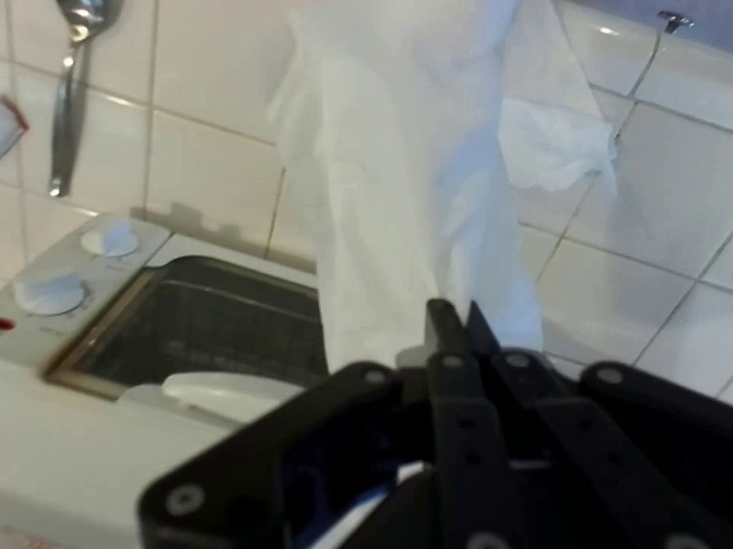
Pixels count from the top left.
lens-to-toaster oven at (124, 458) distance (mm) ... 335
the spot at pixel (101, 235) depth (from camera) (mm) ... 412
the spot at pixel (30, 431) depth (from camera) (mm) ... 336
depth order the spot at pixel (243, 320) vs the spot at pixel (458, 380) - farther ... spot at pixel (243, 320)
lens-to-spot at pixel (141, 38) distance (mm) ... 404
viewer distance to the spot at pixel (401, 284) (mm) ... 173
range the toaster oven at (124, 458) to the spot at pixel (101, 235) (mm) ... 168
